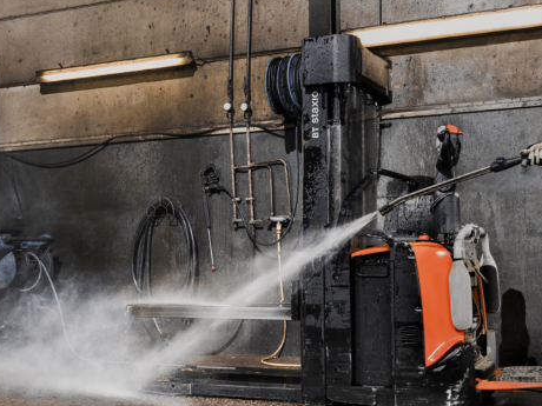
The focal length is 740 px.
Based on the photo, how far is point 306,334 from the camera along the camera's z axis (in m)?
4.41

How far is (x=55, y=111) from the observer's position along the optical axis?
25.1 feet

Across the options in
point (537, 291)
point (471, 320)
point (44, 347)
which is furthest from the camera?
point (44, 347)

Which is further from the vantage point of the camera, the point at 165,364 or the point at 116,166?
the point at 116,166

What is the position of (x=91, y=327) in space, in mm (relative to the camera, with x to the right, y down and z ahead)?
(-1632, 1139, 7123)

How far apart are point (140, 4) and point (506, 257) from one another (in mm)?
4179

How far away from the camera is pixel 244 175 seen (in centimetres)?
662

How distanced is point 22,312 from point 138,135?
186 centimetres

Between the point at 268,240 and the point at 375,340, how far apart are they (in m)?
2.44

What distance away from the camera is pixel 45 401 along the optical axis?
479cm

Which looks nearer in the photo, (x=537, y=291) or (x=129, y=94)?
(x=537, y=291)

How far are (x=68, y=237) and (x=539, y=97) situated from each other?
181 inches

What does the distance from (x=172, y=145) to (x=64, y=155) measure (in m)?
1.25

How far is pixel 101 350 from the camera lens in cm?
689

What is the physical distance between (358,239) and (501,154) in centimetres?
181

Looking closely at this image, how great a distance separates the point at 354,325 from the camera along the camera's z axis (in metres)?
4.29

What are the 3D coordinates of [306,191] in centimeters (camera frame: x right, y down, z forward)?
(22, -7, 446)

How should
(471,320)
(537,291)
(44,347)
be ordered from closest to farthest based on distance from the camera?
(471,320) < (537,291) < (44,347)

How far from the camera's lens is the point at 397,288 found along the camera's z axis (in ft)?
13.4

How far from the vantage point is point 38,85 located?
25.4 feet

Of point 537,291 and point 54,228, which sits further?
point 54,228

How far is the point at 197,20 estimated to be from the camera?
6931mm

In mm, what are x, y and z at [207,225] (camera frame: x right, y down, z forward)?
(-551, 194, 6755)
